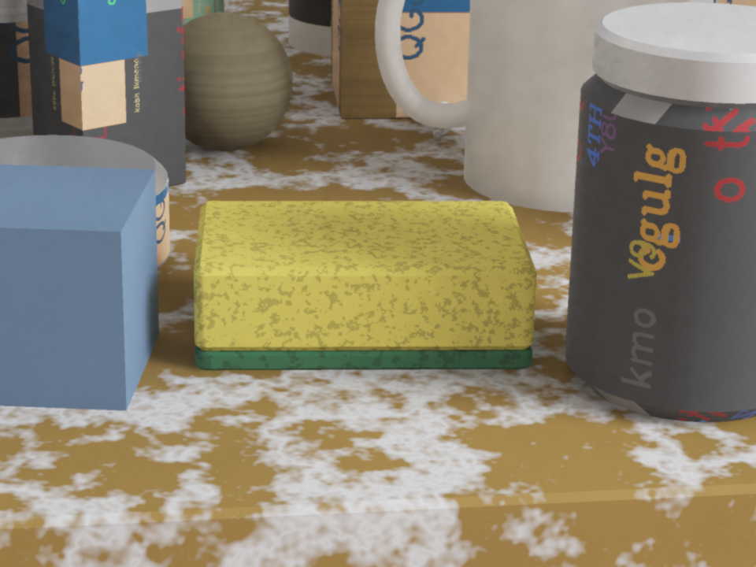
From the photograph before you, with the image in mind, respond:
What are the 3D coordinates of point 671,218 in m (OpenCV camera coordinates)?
(0.080, -0.018, 0.504)

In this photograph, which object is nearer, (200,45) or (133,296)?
(133,296)

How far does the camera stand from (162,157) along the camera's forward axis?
717 millimetres

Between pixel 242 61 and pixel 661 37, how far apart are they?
0.878ft

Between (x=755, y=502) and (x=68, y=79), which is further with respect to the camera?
(x=68, y=79)

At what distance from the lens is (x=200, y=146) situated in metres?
0.762

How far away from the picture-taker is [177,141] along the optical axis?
28.31 inches

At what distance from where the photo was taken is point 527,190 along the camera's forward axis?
2.315ft

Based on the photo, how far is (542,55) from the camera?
2.250ft

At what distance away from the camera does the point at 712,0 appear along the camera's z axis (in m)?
0.782

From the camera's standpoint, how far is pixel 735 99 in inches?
19.38

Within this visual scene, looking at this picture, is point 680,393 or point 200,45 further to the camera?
point 200,45

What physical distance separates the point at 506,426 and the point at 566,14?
21.0cm

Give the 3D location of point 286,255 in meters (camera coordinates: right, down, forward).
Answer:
(-0.028, -0.008, 0.557)

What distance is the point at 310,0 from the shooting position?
92.3 centimetres

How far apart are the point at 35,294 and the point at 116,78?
0.193m

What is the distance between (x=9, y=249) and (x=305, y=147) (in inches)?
10.95
